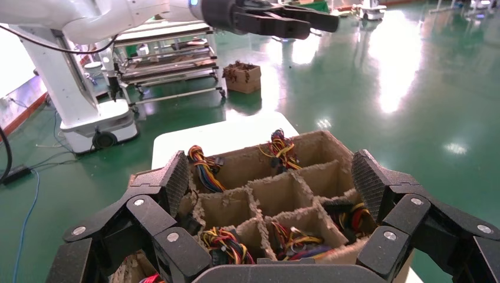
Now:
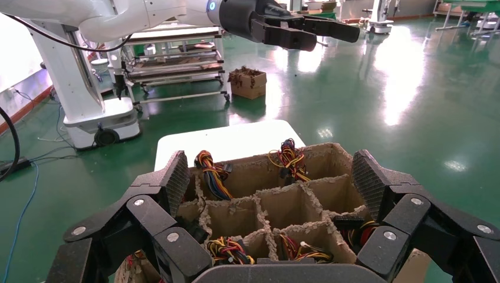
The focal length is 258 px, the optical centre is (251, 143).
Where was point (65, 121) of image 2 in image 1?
[61, 127]
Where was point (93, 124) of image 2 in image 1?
[90, 127]
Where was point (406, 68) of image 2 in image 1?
[401, 53]
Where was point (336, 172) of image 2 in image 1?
[327, 159]
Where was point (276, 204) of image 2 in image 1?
[268, 194]
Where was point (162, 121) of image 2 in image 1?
[159, 121]
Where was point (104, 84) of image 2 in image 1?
[98, 87]
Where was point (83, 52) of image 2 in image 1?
[75, 56]
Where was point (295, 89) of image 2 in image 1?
[291, 81]
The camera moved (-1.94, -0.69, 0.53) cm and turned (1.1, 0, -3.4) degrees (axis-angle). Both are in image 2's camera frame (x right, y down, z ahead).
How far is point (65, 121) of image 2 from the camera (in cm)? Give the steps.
Match in image 1: (61, 127)
Lens distortion: small
Corrected for the turn = (61, 127) rotated by (-1.1, 0, 3.4) degrees = (62, 121)
Shift in x = 62 - 65 = -3 px, too small to triangulate
Estimated depth ~ 231.5 cm
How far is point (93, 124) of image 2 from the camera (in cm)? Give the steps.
Match in image 1: (90, 127)
Lens distortion: small
Corrected for the turn = (90, 127) rotated by (-1.1, 0, 3.4) degrees = (91, 122)
Shift in x = 91 - 93 = -2 px, too small to triangulate
Estimated depth ~ 237.5 cm
